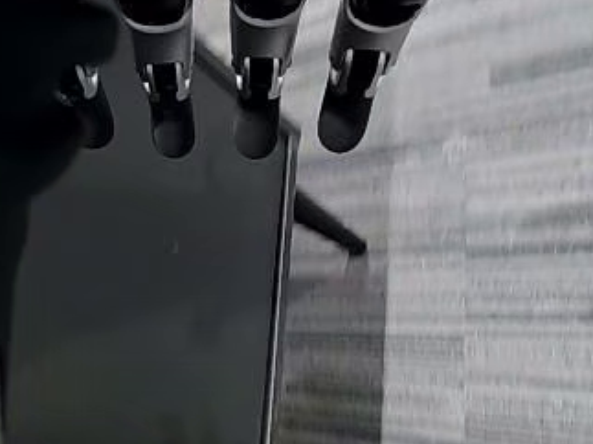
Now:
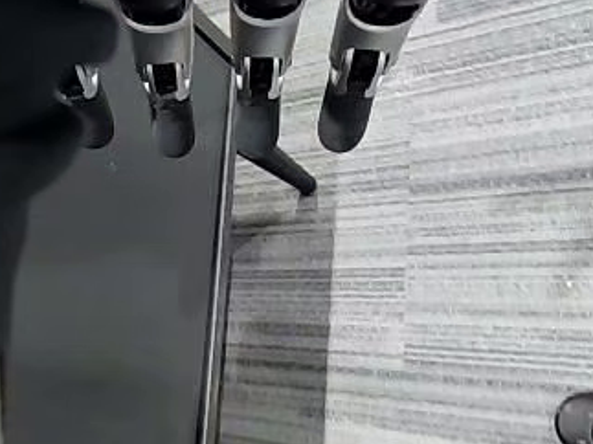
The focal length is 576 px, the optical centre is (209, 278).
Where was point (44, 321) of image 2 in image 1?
[115, 404]
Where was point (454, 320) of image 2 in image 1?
[519, 391]
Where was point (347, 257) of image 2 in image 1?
[401, 321]
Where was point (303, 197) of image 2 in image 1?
[353, 257]
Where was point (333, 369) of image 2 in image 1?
[387, 438]
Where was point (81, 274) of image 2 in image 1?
[150, 352]
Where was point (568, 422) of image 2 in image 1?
out of view
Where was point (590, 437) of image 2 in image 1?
out of view
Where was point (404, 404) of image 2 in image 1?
out of view
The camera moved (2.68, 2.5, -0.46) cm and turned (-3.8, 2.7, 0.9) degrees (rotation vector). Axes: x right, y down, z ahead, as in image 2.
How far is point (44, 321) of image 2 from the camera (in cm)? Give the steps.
In image 1: (115, 404)
Lens distortion: small
With the camera's turn undone = (115, 404) rotated by (3.8, -2.7, -0.9) degrees = (90, 367)
Shift in x = 90 - 44 = 46 px
Pixels from centre = 90 - 209 = -119 px
Depth = (focal length × move right - pixels from centre × move ahead) / shift = (576 × 2.68 - (-119) × (-0.46)) / 46 = (1543.68 - 54.74) / 46 = 1488.94 / 46 = 32.4 cm
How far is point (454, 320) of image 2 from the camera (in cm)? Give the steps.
In image 1: (519, 391)
Lens distortion: small
With the camera's turn undone = (519, 391) rotated by (3.8, -2.7, -0.9) degrees = (483, 345)
Shift in x = 483 - 454 = 29 px
Pixels from centre = 483 - 209 = 274 px
Depth = (focal length × move right - pixels from centre × move ahead) / shift = (576 × 2.68 - 274 × (-0.46)) / 29 = (1543.68 - (-126.04)) / 29 = 1669.72 / 29 = 57.6 cm
